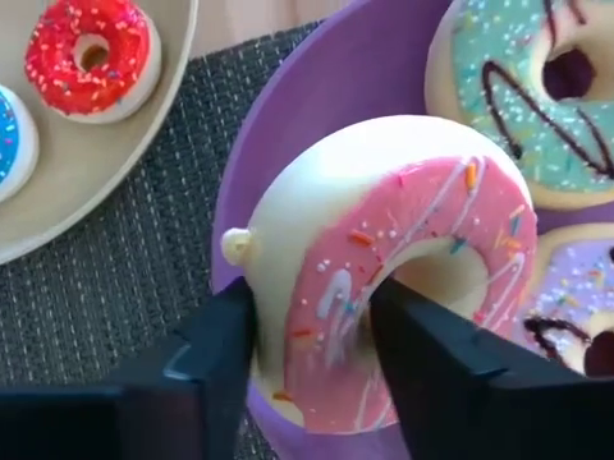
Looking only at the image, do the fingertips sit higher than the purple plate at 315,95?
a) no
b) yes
a
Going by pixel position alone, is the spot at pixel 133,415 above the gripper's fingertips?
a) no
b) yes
a
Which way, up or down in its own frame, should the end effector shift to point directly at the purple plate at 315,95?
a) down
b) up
b
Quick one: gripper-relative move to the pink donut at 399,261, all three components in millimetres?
15 mm to the right, 18 mm up, 15 mm back.
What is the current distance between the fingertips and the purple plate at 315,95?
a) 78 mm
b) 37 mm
a
